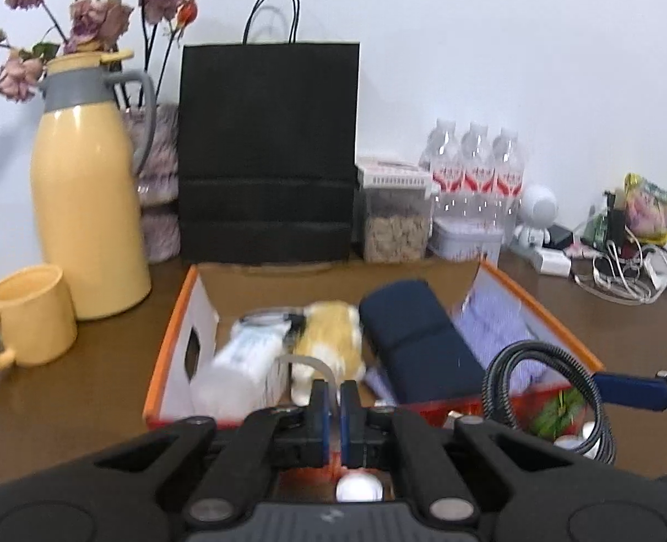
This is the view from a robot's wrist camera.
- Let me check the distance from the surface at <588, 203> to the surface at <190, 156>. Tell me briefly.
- Best guess: 77.3 centimetres.
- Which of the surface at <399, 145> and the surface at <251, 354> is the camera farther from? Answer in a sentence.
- The surface at <399, 145> is the farther one.
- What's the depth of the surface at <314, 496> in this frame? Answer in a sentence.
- It's roughly 24.2 centimetres from the lens.
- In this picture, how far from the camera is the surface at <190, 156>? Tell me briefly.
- 54.2 centimetres, roughly.
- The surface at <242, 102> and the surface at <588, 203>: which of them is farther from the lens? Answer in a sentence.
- That would be the surface at <588, 203>.
